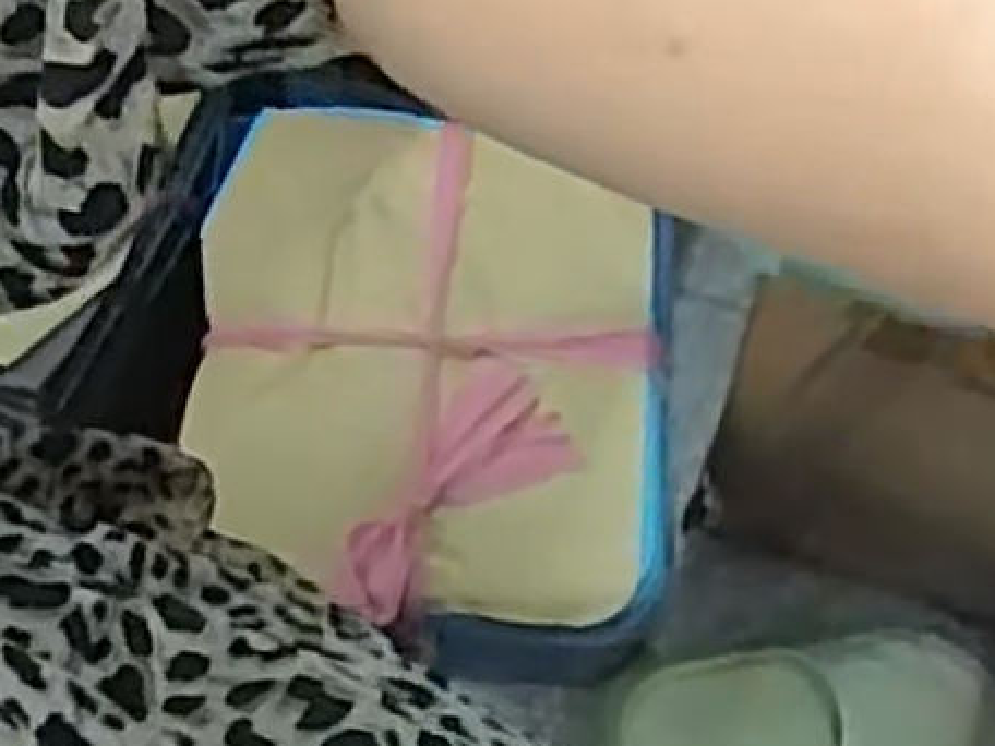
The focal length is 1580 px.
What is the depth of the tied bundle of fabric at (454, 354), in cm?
79.3
